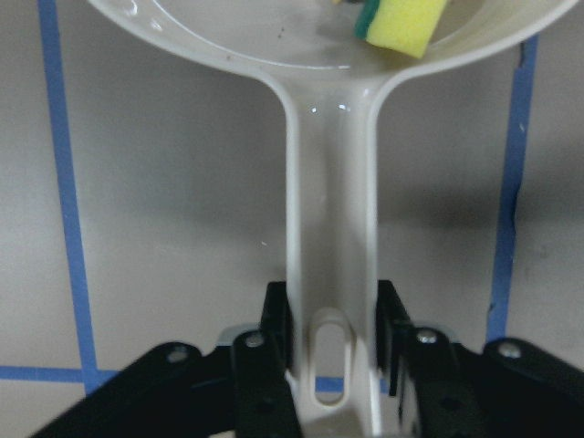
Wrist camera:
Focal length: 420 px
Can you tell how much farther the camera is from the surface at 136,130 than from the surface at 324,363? 53 millimetres
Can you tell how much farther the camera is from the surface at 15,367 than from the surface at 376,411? 112 millimetres
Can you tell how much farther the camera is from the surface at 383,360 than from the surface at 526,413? 36 millimetres
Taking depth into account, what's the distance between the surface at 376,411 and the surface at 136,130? 186 millimetres
